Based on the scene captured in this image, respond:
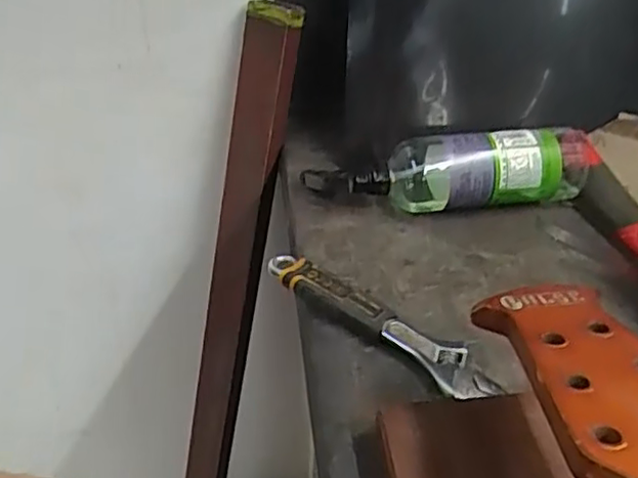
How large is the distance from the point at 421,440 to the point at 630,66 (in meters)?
0.81

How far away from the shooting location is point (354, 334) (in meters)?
0.47

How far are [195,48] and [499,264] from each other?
0.46 meters

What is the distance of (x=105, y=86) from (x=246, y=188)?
175mm

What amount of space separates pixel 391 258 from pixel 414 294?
0.05 m

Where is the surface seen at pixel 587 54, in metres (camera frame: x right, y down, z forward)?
(0.379, -0.261, 0.955)

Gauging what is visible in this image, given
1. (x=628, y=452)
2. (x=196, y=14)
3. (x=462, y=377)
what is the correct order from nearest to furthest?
1. (x=628, y=452)
2. (x=462, y=377)
3. (x=196, y=14)

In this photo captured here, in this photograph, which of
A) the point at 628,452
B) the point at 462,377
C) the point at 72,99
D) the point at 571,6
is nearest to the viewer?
the point at 628,452

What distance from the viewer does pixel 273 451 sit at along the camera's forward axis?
3.809ft

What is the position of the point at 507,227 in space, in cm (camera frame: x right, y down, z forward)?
(16.5, -1.0, 59.1)

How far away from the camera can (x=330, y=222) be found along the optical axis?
0.59m

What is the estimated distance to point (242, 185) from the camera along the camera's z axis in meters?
0.72

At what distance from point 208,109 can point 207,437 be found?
0.42m

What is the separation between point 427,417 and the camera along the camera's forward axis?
1.278ft

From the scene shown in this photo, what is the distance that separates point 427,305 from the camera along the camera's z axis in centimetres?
50.5

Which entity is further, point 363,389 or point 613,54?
point 613,54

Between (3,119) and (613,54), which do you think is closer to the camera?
(3,119)

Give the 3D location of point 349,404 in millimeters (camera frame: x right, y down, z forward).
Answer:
(19, 105, 427)

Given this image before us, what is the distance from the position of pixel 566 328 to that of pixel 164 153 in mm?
507

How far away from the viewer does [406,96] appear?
66.8cm

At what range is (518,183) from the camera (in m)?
0.58

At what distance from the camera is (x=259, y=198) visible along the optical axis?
2.379 ft
